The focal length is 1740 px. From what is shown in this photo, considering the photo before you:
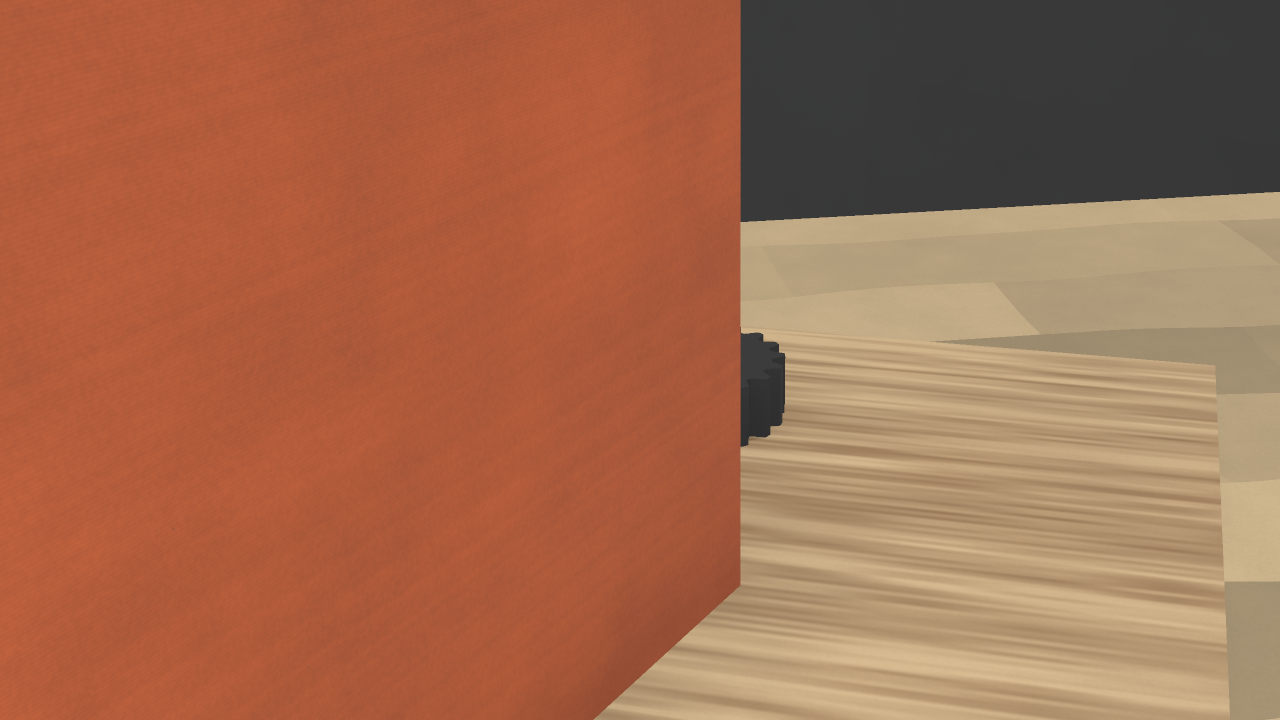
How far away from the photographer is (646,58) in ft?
0.96

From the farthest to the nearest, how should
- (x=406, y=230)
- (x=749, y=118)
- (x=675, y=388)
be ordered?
(x=749, y=118) > (x=675, y=388) > (x=406, y=230)

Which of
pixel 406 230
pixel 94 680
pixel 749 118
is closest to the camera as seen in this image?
pixel 94 680

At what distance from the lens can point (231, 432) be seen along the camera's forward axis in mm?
223

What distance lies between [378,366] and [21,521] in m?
0.06

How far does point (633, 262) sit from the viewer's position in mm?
302

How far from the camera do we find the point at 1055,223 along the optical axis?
1.918 feet

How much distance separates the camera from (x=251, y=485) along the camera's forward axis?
0.748ft

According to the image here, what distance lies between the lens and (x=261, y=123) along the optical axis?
21.7cm

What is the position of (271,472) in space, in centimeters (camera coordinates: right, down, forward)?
(-4.9, 1.5, 23.1)

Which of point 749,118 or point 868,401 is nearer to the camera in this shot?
point 868,401

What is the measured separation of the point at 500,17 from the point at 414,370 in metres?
0.05

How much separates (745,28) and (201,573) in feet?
2.27

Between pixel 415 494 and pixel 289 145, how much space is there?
6.1cm

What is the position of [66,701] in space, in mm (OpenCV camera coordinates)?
(-68, 41, 207)

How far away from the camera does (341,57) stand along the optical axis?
0.23 metres

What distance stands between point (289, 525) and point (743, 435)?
20.3 cm

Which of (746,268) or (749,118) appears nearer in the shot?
(746,268)

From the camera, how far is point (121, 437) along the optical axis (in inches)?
8.13

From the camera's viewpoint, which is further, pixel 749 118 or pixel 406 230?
pixel 749 118

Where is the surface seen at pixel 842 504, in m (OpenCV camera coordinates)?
(0.046, 0.033, 0.397)

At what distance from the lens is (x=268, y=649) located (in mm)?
237

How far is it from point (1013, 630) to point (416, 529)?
139 mm
